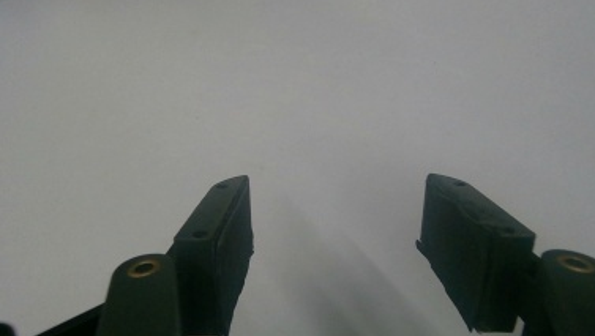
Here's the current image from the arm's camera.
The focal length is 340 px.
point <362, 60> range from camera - 200 mm.
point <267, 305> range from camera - 127 mm.
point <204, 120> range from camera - 190 mm.
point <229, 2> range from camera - 262 mm.
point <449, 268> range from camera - 81 mm.
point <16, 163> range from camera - 192 mm.
